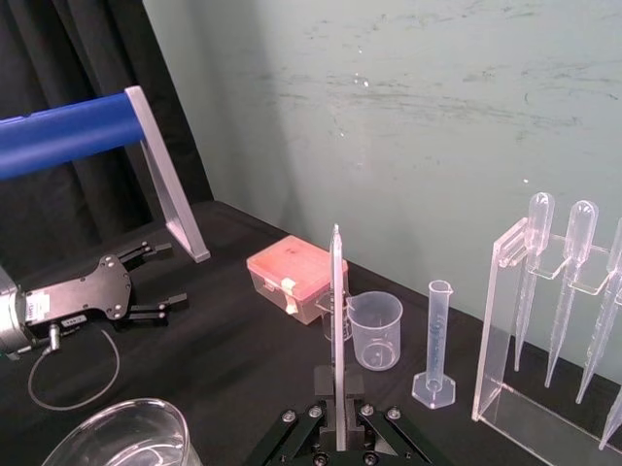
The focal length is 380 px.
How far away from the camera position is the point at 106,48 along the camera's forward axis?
2.577 ft

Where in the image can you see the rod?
[335,291]

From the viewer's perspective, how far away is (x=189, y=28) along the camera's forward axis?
1150mm

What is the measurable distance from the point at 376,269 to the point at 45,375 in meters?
0.729

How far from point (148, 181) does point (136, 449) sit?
0.783 m

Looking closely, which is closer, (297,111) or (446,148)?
(446,148)

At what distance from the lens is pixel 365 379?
0.401 metres

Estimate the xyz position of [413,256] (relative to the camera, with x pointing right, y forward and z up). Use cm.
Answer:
(22.4, 87.0, -4.0)

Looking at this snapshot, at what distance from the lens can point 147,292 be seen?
0.594 metres

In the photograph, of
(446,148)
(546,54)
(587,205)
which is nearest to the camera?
(587,205)

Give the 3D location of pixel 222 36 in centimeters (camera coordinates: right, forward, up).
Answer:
(-25.3, 103.8, 55.5)

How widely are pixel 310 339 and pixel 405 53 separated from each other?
0.508m

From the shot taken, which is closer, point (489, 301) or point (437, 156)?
point (489, 301)

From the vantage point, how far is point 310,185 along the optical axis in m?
1.051

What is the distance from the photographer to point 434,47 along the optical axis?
0.611 meters

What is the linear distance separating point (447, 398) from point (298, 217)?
861 mm

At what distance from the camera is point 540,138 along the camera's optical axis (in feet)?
1.818

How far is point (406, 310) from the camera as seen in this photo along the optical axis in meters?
0.480
